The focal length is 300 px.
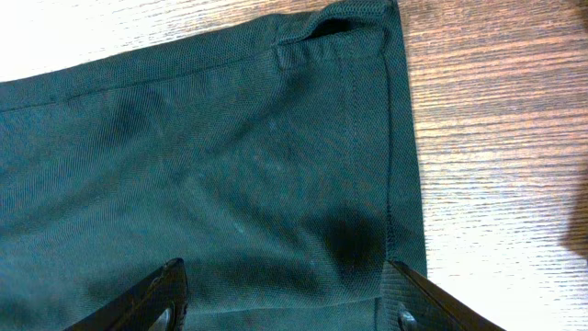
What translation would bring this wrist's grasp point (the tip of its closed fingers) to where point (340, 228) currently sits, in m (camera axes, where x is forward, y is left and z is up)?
(0.053, -0.025, 0.003)

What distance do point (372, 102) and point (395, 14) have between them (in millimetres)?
36

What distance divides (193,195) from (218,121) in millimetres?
42

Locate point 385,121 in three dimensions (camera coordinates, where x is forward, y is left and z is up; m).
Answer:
(0.130, -0.041, 0.019)

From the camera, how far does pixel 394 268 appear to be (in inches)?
3.40

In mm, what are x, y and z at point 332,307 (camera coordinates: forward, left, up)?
(160, -22, -77)

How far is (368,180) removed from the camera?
0.139m

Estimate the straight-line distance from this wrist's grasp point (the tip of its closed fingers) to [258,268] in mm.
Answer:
71

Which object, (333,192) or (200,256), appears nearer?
(333,192)

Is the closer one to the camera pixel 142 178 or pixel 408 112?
pixel 408 112

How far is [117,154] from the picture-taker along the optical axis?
6.15 inches

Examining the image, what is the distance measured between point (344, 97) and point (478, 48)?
0.185ft

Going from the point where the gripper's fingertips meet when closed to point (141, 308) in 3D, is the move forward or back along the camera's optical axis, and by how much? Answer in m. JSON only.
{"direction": "back", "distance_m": 0.029}

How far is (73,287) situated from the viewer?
0.190 metres

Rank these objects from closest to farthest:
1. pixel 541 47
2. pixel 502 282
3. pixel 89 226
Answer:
pixel 541 47
pixel 502 282
pixel 89 226

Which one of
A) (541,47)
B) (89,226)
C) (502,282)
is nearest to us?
(541,47)

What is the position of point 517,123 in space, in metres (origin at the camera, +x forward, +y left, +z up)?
(0.124, -0.095, 0.017)

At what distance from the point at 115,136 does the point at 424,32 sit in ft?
0.504

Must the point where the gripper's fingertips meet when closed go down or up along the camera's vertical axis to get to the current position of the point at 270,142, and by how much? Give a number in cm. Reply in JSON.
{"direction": "up", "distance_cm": 4.5}

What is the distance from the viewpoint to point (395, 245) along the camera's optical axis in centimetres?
14.5

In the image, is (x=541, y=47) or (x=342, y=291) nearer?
(x=541, y=47)

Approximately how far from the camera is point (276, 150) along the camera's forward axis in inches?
5.59

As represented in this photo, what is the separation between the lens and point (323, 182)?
14.3 cm

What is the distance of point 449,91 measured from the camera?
0.125 metres

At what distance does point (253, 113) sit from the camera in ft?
0.454

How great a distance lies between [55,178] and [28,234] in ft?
0.152

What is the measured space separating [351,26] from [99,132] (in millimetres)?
134
